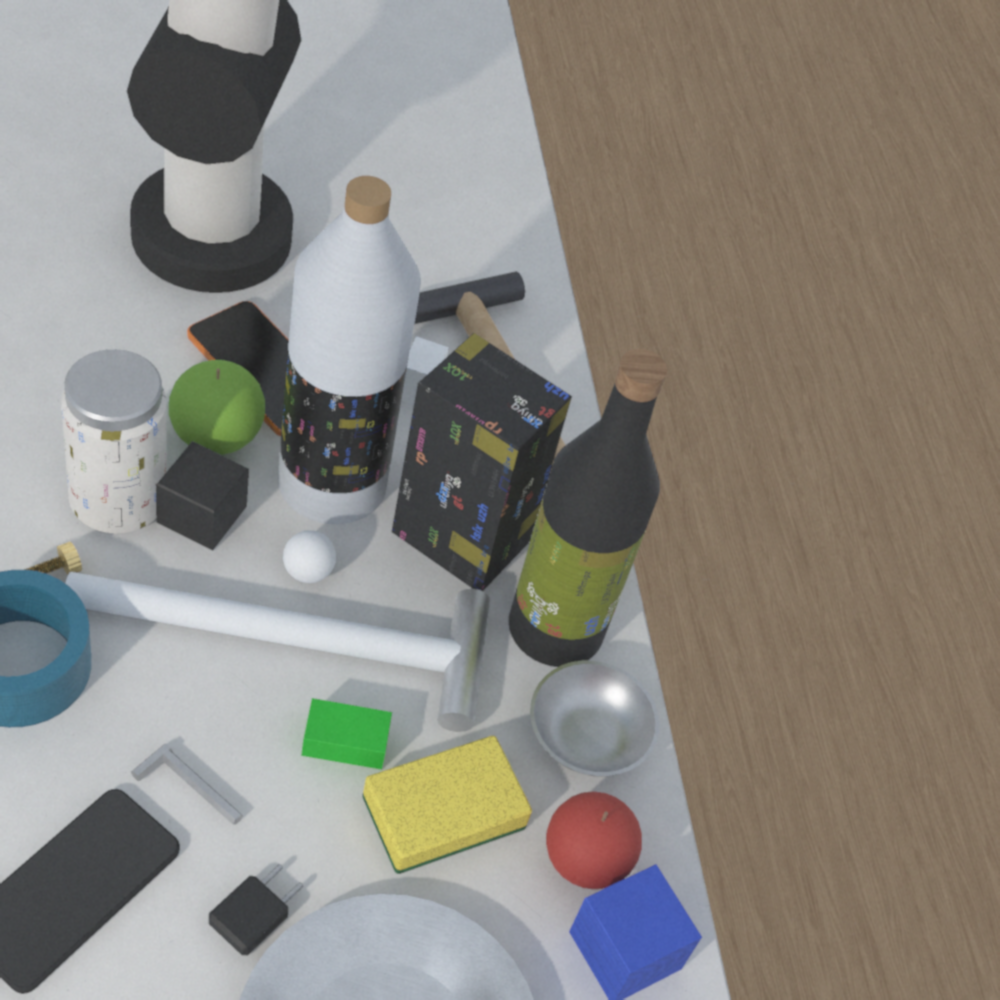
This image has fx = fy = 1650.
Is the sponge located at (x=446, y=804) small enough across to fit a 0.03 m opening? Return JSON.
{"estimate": false}
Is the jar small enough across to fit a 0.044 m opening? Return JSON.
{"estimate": false}
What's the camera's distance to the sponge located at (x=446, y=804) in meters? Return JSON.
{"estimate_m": 1.138}
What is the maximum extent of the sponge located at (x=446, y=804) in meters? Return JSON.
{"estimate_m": 0.105}
